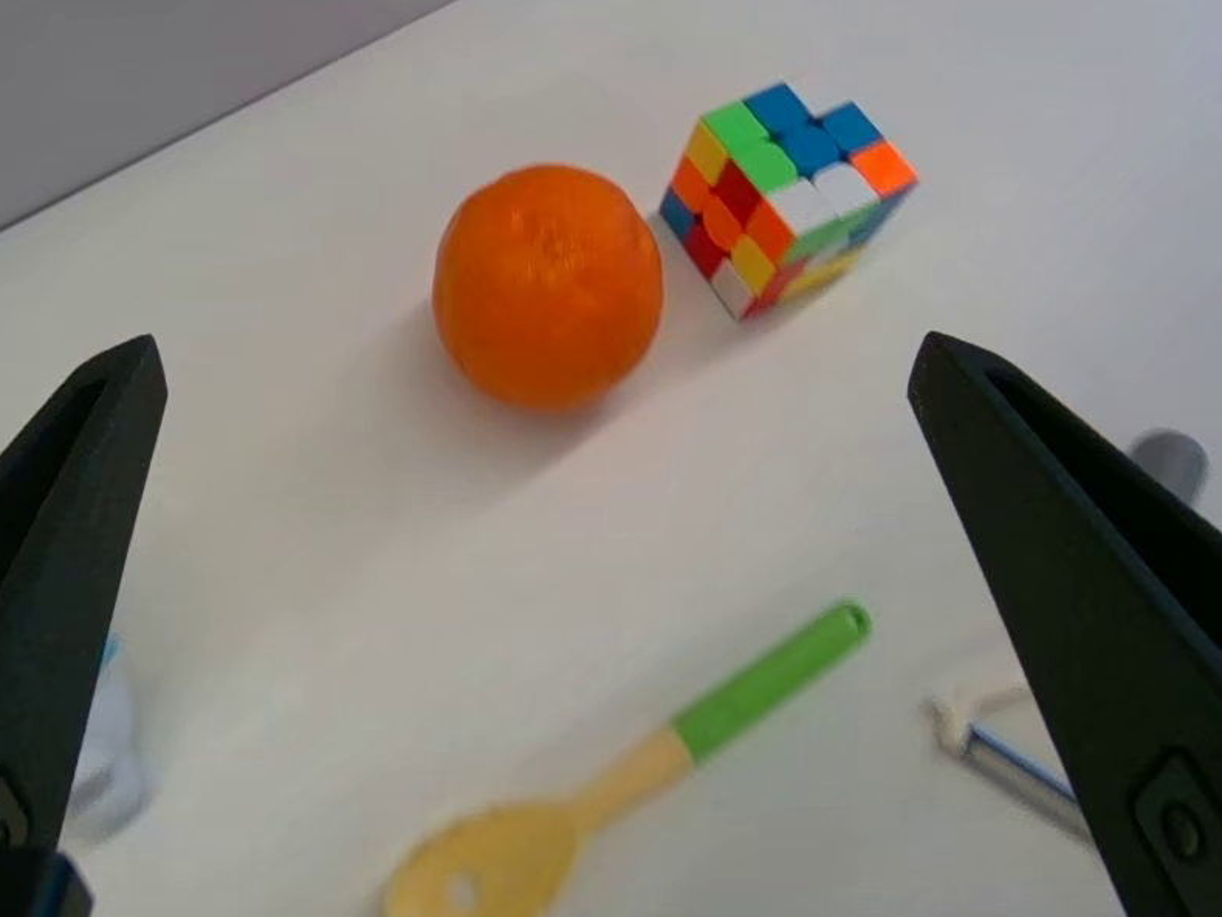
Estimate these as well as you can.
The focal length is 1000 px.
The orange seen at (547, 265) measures 7.1 centimetres across.
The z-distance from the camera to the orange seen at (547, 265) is 29.8 centimetres.
